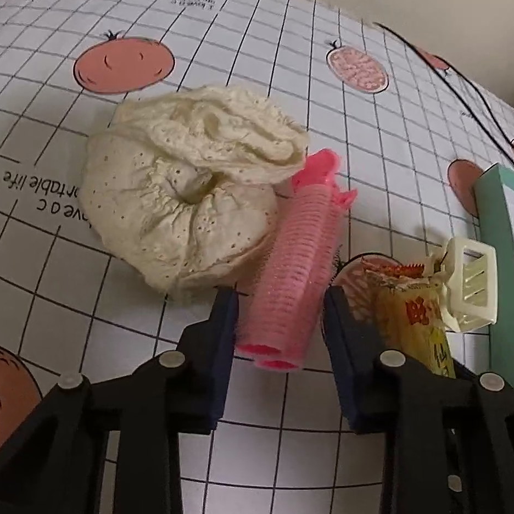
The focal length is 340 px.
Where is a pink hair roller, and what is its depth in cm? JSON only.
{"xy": [299, 267], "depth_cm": 12.4}
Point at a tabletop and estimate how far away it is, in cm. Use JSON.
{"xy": [5, 249], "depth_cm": 11.7}
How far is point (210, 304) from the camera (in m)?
0.143
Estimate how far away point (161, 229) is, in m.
0.133
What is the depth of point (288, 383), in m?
0.136
